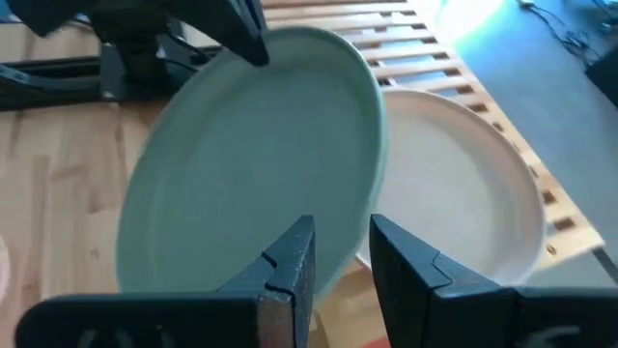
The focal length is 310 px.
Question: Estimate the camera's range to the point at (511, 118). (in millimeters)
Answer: About 1847 millimeters.

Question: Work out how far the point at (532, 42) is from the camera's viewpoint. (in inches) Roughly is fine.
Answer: About 92 inches.

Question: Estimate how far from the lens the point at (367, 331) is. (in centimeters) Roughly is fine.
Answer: About 20 centimeters.

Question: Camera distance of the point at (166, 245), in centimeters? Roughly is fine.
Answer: About 20 centimeters.

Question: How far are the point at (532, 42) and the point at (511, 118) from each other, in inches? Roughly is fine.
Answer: About 37 inches.

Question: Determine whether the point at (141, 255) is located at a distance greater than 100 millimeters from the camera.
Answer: Yes.

